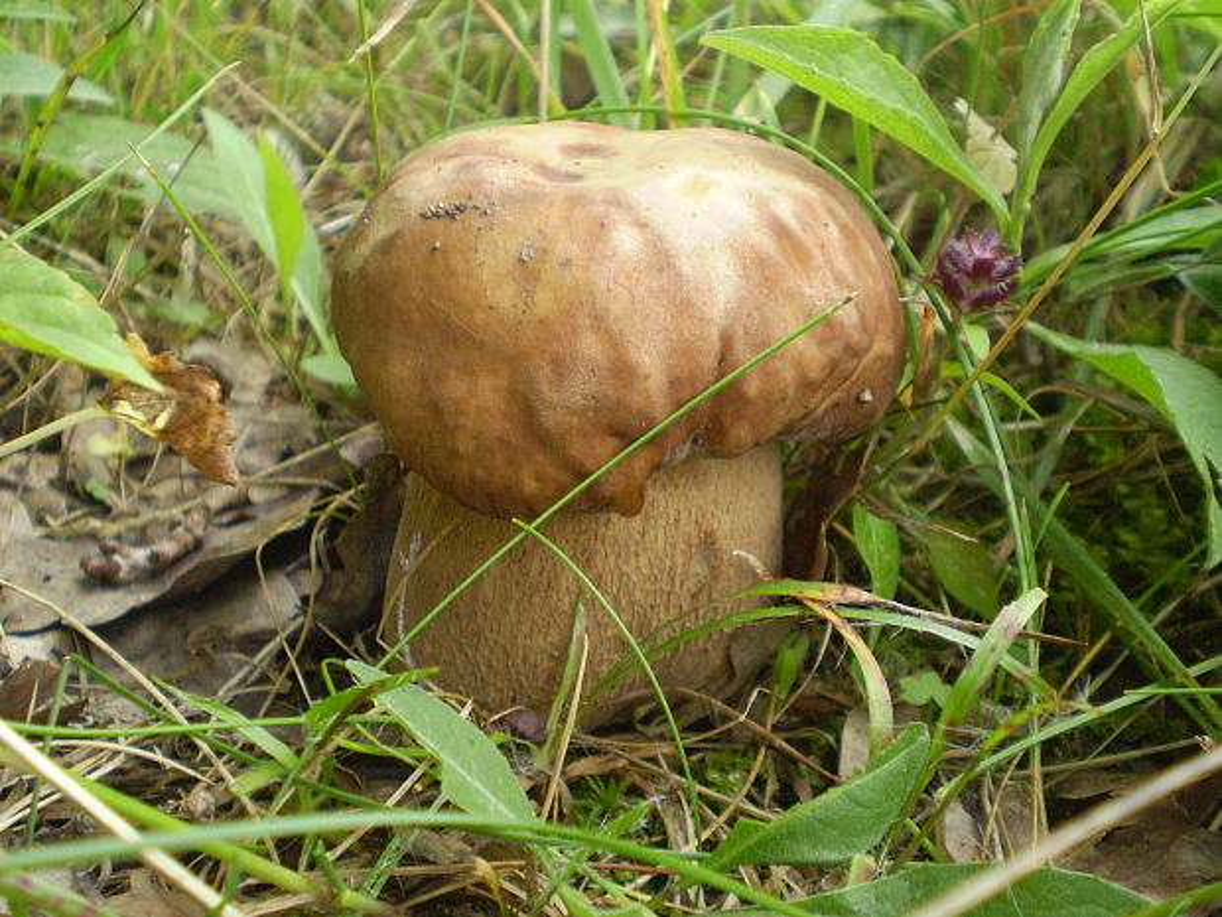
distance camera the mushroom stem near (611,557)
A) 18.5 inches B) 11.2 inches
B)
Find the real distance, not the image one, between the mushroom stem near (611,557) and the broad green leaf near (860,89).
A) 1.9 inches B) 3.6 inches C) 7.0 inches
B)
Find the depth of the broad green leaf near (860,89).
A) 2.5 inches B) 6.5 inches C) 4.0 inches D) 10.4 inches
D)
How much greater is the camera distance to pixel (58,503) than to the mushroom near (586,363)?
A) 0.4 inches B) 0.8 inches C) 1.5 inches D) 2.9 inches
D)
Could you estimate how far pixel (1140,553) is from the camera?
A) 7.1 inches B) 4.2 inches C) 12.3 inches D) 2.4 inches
C)
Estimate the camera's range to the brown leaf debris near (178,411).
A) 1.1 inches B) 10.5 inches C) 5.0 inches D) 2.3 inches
B)
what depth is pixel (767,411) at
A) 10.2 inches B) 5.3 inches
A)
